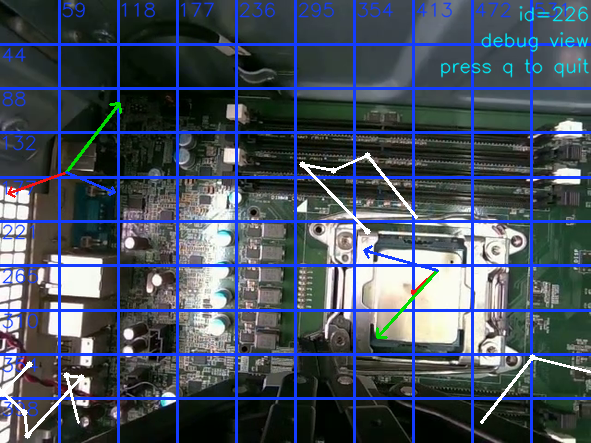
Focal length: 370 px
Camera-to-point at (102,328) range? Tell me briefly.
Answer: I'd estimate 16.7 centimeters.
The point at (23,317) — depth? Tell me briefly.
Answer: I'd say 14.5 centimeters.
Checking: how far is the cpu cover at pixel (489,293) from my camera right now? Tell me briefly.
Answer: About 16.7 centimeters from the camera.
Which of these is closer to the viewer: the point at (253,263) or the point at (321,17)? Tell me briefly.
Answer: The point at (321,17), by the look of it.
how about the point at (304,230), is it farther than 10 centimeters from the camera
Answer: Yes
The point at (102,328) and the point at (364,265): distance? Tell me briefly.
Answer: About 12.4 centimeters apart.
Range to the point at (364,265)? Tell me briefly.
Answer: It's 16.9 centimeters away.
